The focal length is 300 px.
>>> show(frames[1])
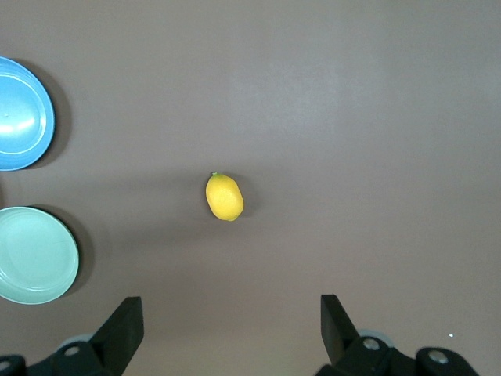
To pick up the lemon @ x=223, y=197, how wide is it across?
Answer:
6.1 centimetres.
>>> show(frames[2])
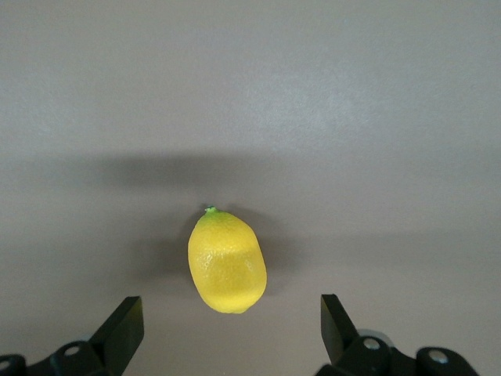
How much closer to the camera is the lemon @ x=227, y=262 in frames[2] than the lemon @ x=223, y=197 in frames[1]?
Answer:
29.4 centimetres.
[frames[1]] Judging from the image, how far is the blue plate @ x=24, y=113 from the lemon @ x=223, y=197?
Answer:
39.5 centimetres.
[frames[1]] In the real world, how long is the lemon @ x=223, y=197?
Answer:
9.3 centimetres.
